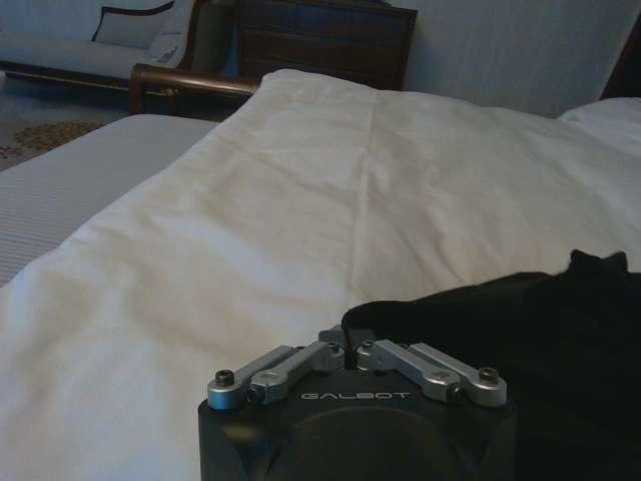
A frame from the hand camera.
depth reading for the black fabric seen at [521, 332]:
0.28 m
point [51, 405] depth from viewpoint:
0.22 m
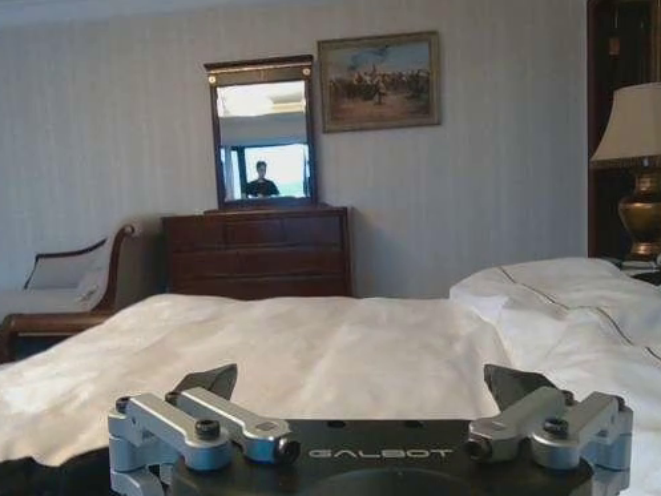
depth reading for point [599, 255]:
3.30 m
point [464, 37] depth from viewpoint:
3.40 m
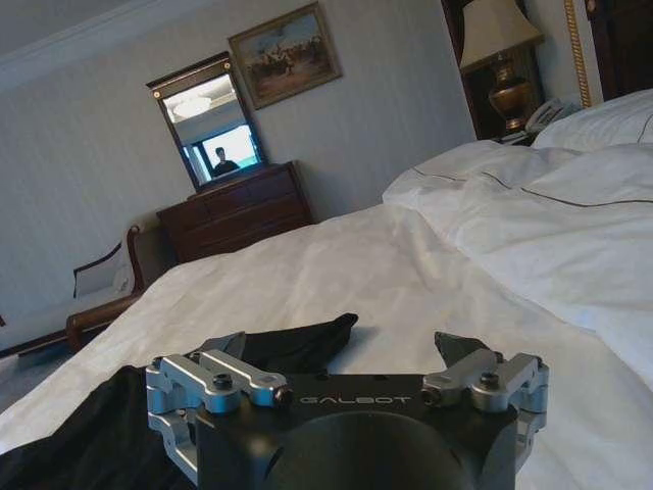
depth reading for point [360, 50]:
3.32 m
point [502, 19] depth from viewpoint:
2.00 m
